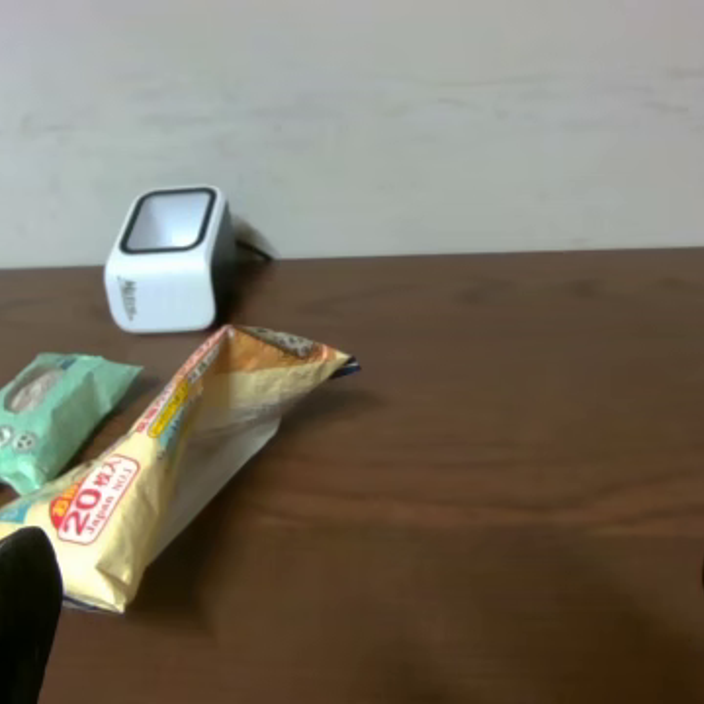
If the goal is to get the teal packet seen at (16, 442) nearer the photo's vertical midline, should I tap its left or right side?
left
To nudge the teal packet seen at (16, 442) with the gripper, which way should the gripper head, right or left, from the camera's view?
left
